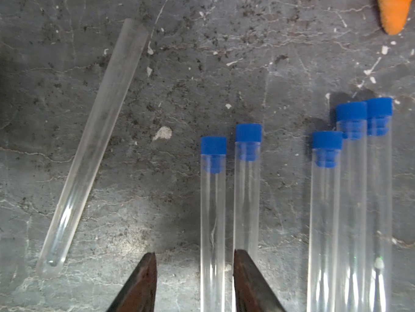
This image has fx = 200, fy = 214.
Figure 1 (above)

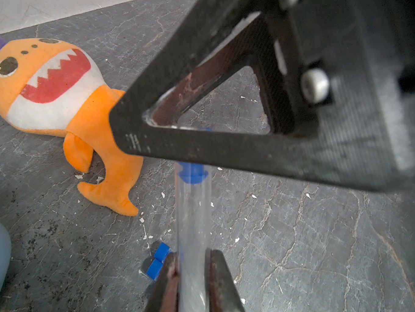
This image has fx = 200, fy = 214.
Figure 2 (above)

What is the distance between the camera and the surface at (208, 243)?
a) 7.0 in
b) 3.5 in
b
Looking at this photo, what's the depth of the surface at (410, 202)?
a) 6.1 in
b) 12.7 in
b
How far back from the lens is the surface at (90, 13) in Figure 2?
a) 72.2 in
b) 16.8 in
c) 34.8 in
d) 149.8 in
b
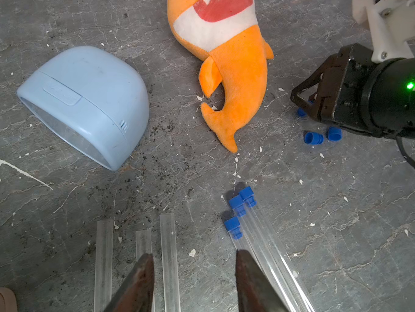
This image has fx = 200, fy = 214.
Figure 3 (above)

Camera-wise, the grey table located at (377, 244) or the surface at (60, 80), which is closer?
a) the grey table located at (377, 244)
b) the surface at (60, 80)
b
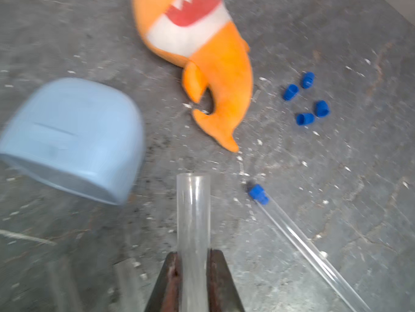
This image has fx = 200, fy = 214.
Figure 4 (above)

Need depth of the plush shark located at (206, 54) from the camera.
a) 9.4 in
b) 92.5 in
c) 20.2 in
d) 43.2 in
a
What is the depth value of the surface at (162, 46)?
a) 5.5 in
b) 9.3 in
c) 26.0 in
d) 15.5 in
b
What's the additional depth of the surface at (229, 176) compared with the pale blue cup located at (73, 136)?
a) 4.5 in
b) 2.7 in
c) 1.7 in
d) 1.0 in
a
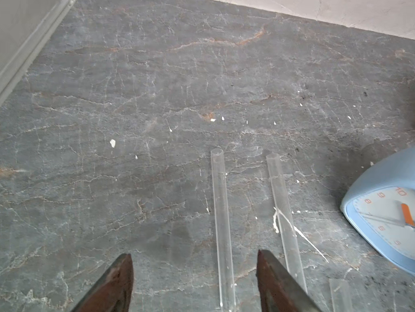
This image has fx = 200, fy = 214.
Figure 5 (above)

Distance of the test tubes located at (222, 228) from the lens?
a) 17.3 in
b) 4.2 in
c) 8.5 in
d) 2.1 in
c
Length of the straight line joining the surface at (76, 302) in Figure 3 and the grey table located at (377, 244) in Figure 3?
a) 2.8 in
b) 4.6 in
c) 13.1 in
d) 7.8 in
c
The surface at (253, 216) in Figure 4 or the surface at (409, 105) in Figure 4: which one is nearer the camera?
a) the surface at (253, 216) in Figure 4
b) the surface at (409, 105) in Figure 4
a
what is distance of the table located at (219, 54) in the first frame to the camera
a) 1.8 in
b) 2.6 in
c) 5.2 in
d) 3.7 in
c
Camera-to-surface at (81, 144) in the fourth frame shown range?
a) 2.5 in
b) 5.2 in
b
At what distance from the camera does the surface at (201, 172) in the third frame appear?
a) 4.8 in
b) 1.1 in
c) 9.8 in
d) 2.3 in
c
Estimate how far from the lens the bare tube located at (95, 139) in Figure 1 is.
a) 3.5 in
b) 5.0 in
b
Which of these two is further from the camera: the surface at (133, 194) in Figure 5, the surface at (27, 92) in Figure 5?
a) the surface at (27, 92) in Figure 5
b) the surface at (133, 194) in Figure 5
a
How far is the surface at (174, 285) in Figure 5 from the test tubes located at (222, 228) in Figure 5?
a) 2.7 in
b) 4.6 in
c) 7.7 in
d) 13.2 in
a
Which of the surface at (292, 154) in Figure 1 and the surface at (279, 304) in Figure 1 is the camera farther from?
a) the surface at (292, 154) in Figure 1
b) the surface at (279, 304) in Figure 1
a
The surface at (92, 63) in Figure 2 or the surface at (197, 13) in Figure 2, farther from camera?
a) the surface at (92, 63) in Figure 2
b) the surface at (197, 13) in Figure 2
a
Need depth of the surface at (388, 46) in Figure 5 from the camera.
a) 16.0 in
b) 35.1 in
a
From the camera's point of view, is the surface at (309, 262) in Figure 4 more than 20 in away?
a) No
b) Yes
a
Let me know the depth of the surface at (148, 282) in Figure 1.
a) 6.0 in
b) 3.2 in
b
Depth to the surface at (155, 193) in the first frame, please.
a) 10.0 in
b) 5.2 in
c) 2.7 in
b
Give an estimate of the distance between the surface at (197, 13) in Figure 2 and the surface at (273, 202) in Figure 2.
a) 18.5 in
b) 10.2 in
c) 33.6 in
b
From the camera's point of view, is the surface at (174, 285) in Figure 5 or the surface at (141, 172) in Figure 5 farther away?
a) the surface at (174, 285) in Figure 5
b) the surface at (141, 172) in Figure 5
b
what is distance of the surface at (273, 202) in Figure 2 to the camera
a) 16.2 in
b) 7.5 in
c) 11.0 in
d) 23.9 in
c
